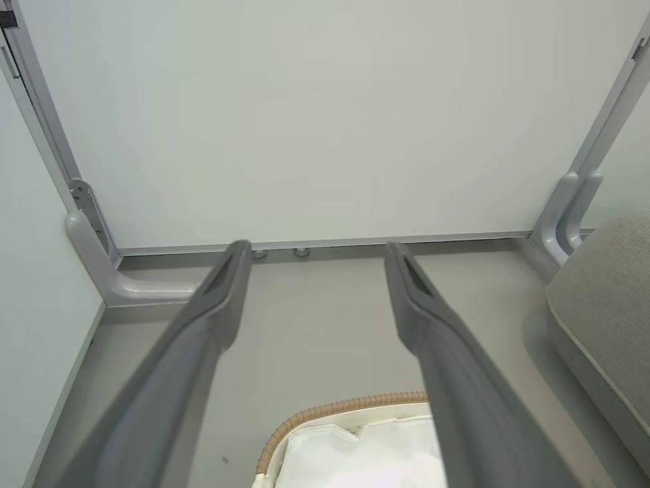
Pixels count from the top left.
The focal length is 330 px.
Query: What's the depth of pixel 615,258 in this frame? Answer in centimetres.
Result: I'd estimate 46.6 cm.
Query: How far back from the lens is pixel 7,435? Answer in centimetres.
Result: Pixel 7,435 sits about 32.1 cm away.
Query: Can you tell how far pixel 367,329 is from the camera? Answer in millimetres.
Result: I'd estimate 647 mm.
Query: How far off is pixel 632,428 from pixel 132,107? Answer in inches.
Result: 33.1 in or so.
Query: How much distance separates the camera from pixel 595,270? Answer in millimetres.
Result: Somewhere near 494 mm.
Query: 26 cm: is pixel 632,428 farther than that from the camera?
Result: Yes.
